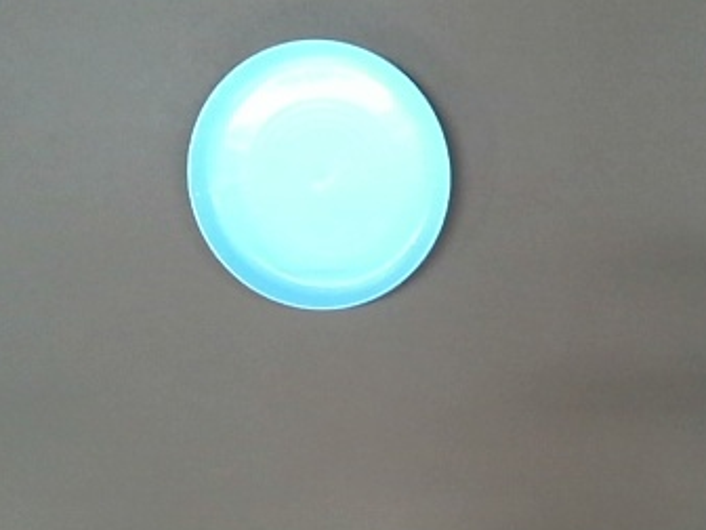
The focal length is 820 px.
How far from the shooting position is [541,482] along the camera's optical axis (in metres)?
0.600

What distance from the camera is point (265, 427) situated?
2.073ft

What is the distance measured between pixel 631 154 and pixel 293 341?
0.920 feet

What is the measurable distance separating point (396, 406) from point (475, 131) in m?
0.211

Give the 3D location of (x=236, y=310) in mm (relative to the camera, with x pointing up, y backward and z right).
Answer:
(-35, -622, -86)

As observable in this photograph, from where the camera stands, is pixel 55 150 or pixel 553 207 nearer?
pixel 553 207

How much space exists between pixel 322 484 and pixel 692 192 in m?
0.351

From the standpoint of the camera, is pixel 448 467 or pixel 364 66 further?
pixel 448 467

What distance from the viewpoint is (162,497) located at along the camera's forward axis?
65.5cm

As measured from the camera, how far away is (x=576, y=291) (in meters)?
0.576

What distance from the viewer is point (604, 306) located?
57.4 centimetres

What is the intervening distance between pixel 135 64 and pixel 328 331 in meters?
0.234

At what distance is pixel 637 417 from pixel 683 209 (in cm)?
15.6

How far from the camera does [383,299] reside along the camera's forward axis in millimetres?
602

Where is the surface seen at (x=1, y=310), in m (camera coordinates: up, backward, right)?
(-0.036, -0.655, -0.268)

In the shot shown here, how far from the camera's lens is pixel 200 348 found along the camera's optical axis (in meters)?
0.631

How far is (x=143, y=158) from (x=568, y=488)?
1.311 feet

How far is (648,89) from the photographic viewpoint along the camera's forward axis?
1.802 feet

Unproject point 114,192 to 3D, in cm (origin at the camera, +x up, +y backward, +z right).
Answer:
(5.2, -62.5, -17.3)

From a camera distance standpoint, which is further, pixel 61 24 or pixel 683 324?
pixel 61 24

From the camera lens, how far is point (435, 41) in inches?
22.44
